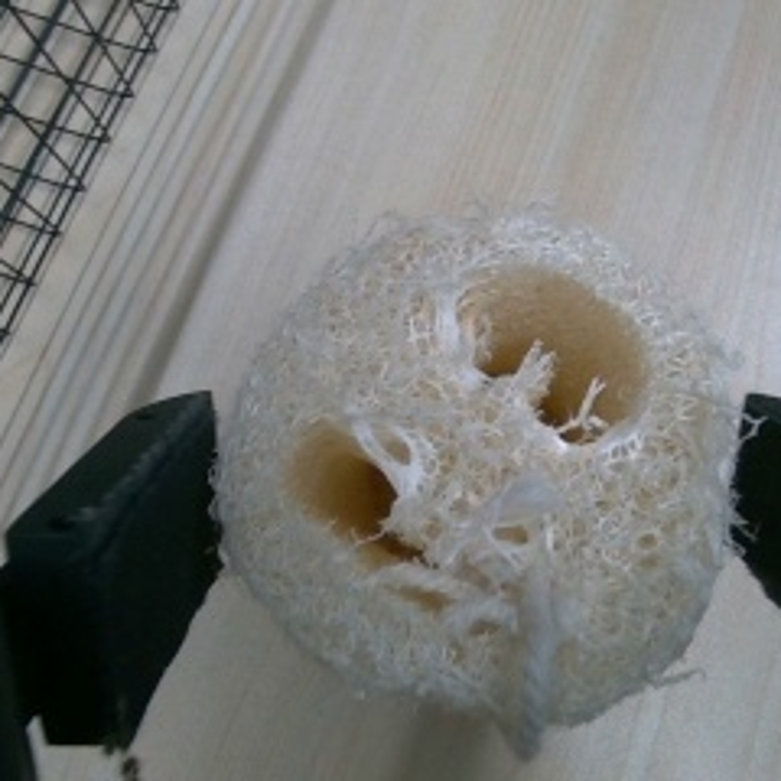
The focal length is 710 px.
The picture puts the loofah at a depth of 7.7 cm.
To grasp the loofah, the gripper must open about 5.9 cm.
